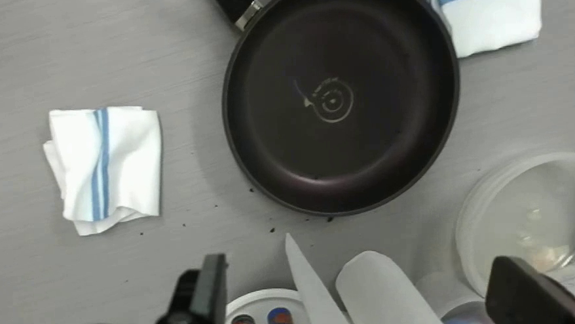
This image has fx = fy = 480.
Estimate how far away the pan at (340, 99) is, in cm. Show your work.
Real size ≈ 29.2 cm
Opposite edges: (222, 98), (458, 98)
Apparent size = 458 - 222 = 236 px
Depth = focal length * real size / apparent size = 480 * 29.2 / 236 = 59.4 cm
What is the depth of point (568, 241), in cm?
66.7
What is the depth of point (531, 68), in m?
0.675
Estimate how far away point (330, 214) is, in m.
0.655
